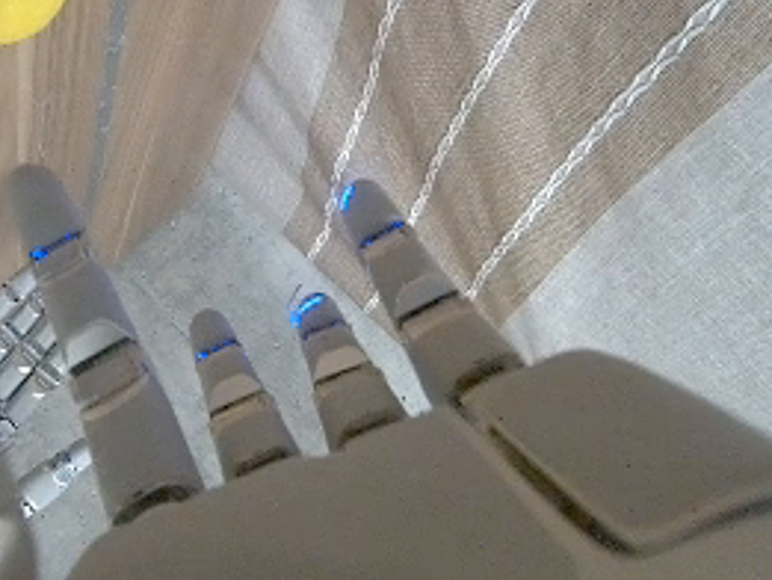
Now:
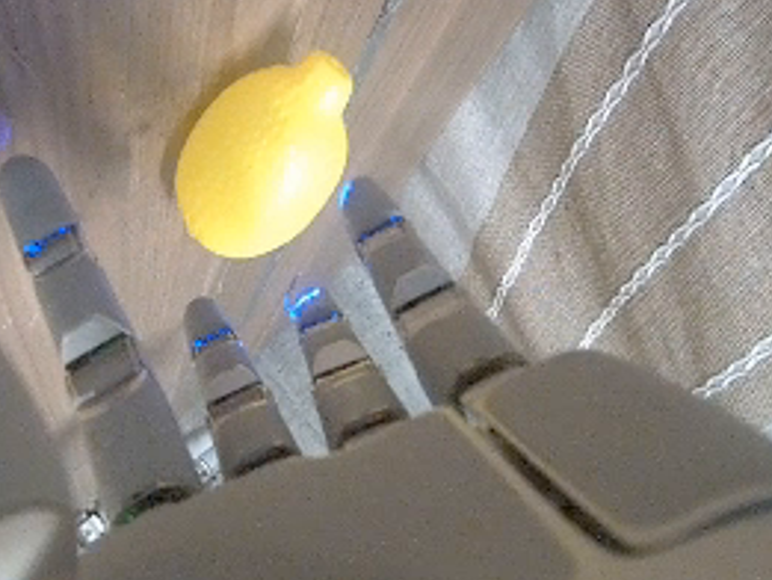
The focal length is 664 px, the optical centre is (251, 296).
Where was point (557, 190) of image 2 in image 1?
[373, 74]
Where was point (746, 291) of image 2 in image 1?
[523, 149]
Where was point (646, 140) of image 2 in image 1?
[434, 13]
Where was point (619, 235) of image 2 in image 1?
[423, 109]
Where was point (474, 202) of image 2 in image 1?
[306, 92]
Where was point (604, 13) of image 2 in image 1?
out of view
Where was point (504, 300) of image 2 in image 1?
[341, 188]
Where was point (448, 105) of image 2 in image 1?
out of view
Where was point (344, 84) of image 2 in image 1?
out of view
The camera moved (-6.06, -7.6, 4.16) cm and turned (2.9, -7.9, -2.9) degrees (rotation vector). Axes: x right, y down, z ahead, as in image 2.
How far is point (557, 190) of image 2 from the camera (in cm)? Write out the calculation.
Same point in image 1: (373, 74)
Lens distortion: small, but non-square pixels can throw off triangulation
Depth by eye ≈ 61.7 cm
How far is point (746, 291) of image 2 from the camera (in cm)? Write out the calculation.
Same point in image 1: (523, 149)
Lens distortion: small, but non-square pixels can throw off triangulation
Depth by eye ≈ 53.4 cm
